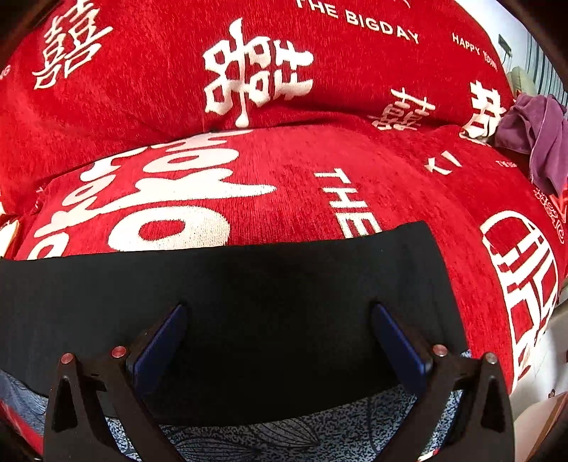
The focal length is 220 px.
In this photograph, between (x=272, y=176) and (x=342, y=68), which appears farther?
(x=342, y=68)

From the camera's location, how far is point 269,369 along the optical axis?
0.10m

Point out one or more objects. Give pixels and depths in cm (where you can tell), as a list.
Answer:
- blue-grey patterned fabric (284, 433)
- purple garment (535, 135)
- red back cushions (141, 53)
- red sofa cover (312, 160): 23.3 cm
- black pants (248, 277): 12.5 cm

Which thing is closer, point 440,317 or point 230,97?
point 440,317

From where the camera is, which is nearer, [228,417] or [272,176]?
[228,417]

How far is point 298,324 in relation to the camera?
0.11 meters

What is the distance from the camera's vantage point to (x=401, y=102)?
1.068 ft

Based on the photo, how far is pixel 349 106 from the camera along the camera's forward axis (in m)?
0.32

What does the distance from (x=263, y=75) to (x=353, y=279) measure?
310 mm

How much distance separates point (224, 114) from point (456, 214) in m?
0.36

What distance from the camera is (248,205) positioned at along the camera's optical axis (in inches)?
6.92

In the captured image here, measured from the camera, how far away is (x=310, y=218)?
0.17 meters

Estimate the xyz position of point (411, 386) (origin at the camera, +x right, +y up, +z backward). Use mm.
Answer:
(53, -59, -62)

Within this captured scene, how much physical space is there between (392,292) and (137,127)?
40.3 cm

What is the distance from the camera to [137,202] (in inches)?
7.45

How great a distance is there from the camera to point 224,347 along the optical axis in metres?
0.10

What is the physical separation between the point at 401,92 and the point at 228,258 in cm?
45.3

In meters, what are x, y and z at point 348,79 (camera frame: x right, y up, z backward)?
(0.117, 0.276, -0.284)
